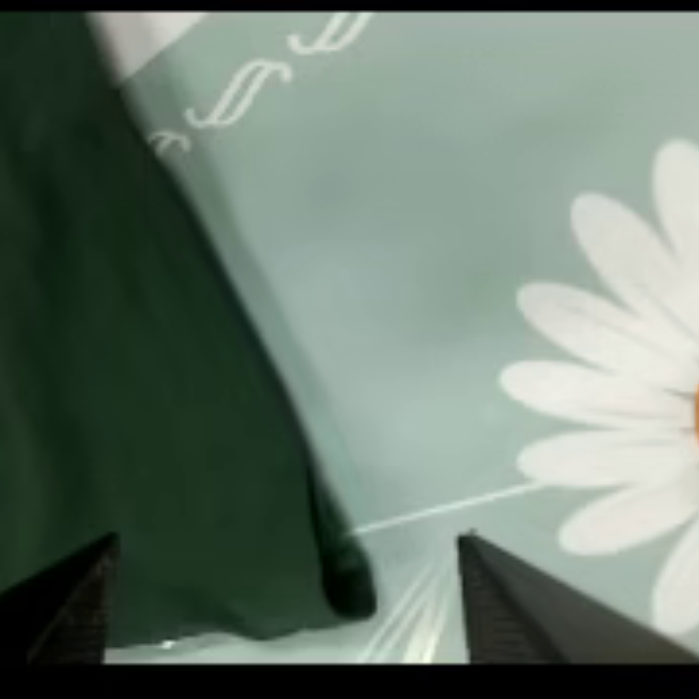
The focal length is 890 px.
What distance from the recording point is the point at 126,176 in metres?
0.243

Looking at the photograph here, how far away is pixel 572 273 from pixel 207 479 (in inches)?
5.02

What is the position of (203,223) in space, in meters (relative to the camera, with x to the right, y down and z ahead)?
(-0.039, -0.034, 0.239)

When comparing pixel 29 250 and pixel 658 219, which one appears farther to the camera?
pixel 29 250

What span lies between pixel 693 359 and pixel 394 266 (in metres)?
0.071

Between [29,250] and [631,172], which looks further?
[29,250]

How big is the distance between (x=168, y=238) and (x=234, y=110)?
0.138ft

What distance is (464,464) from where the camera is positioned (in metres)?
0.234

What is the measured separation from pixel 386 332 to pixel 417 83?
6.1 cm

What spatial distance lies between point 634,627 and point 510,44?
118 millimetres

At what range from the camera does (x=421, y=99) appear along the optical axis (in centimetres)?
20.3

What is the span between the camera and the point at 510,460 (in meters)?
0.228

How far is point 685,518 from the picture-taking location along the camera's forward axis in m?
0.215

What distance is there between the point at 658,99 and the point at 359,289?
0.080 metres

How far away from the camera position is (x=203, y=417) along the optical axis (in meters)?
0.263

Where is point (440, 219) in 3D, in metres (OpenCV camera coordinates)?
(0.021, -0.030, 0.212)

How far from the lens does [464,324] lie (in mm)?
219

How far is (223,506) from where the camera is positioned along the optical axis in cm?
27.0

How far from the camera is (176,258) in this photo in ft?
0.806

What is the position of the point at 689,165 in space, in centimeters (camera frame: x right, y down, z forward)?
(6.8, -3.7, 18.6)
